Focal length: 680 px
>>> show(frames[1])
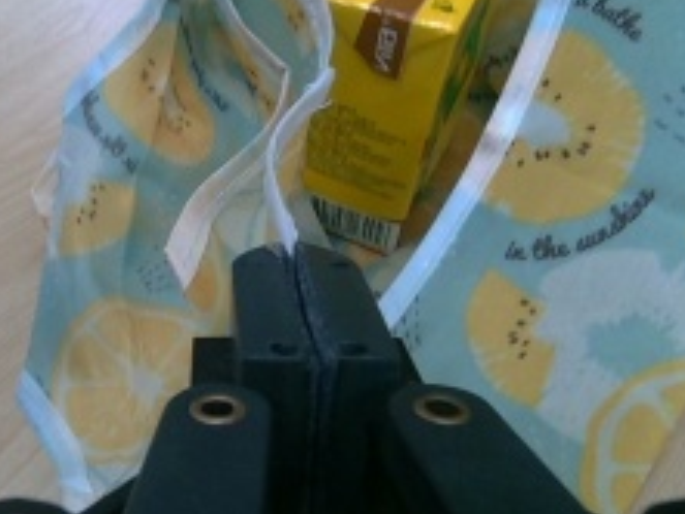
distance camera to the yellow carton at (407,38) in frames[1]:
18.7 centimetres.
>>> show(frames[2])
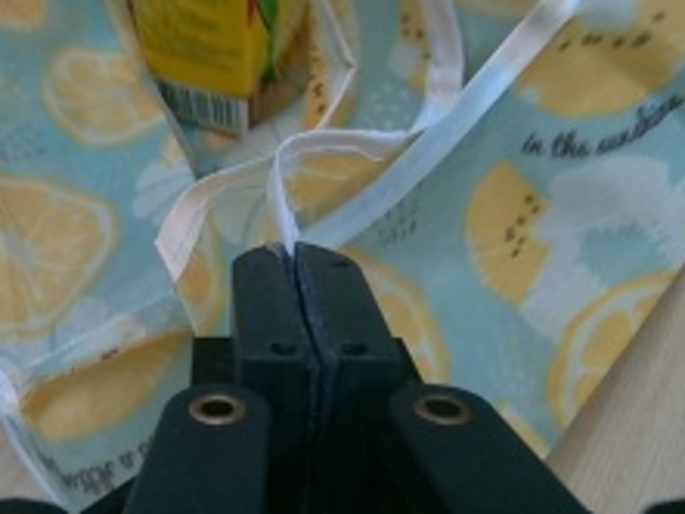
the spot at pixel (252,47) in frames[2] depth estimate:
21.6 centimetres.
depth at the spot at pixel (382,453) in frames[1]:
7.7 centimetres.
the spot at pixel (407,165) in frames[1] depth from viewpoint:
22.4 centimetres.
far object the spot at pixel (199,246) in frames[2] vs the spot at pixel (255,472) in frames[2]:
The spot at pixel (199,246) in frames[2].
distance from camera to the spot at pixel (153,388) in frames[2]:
15.3 centimetres.
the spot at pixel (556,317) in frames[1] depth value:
17.0 centimetres.
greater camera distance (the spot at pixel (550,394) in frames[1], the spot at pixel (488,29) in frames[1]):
The spot at pixel (488,29) in frames[1].
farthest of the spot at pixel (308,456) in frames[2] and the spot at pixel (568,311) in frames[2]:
The spot at pixel (568,311) in frames[2].
